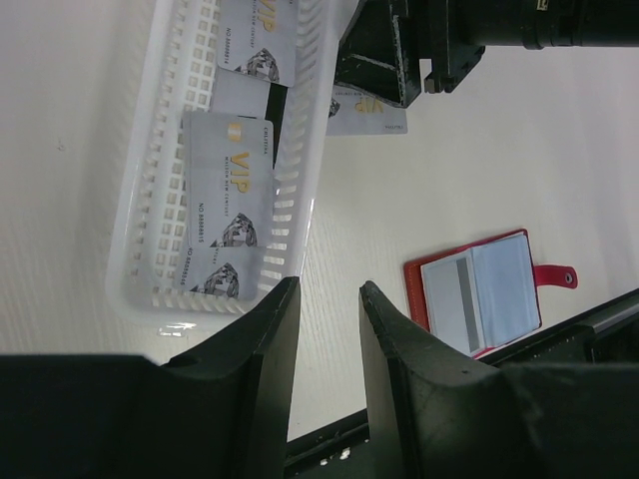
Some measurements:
What depth would a depth sensor at the camera report for the point at (564, 340)? Roughly is fine.
=> The distance from the camera to the point at (564, 340) comes out to 0.42 meters.
Let me know the depth of the point at (450, 406). Roughly is fine.
=> The point at (450, 406) appears at a camera distance of 0.04 meters.
How far would I have to move to get from the point at (450, 406) to the point at (305, 322) in a straight line? Roughly is fine.
=> The 3D distance between the point at (450, 406) and the point at (305, 322) comes to 0.25 meters.
Check if the point at (332, 390) is closer to camera than the point at (61, 33).
=> No
Any idea how far the point at (139, 18) is from the point at (367, 207)? Roughly is fine.
=> A straight line from the point at (139, 18) to the point at (367, 207) would be 0.20 meters long.
The point at (139, 18) is it farther from camera than the point at (367, 207)?
=> No
What's the camera depth reading for the point at (305, 322)? Roughly is fine.
=> Measured from the camera, the point at (305, 322) is 0.28 meters away.
